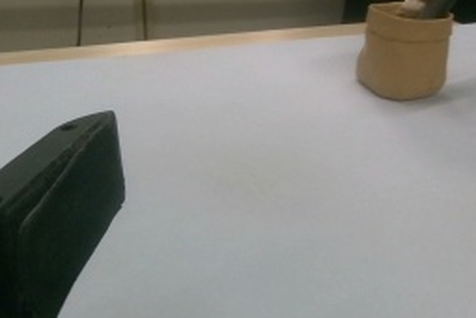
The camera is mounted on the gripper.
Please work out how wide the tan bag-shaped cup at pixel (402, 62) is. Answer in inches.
The tan bag-shaped cup at pixel (402, 62): about 2.9 inches.
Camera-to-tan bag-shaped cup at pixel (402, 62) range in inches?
14.1 inches from the camera.
